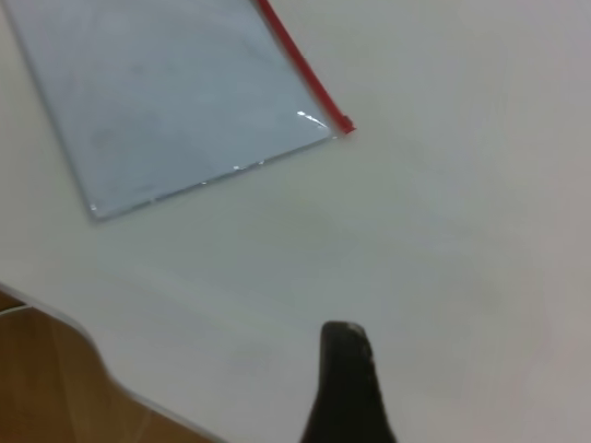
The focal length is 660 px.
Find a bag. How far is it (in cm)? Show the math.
Position in the image: (155, 59)
Edge pixels: (42, 95), (267, 1)
Span in pixels = √((267 - 42)² + (95 - 1)²) = 244 px
Actual span ≈ 23.3 cm
Depth = focal length × actual span / span in pixels = 660 × 23.3 / 244 = 63.0 cm
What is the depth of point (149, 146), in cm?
55.1
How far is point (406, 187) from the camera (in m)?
0.557
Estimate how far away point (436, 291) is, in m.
0.512
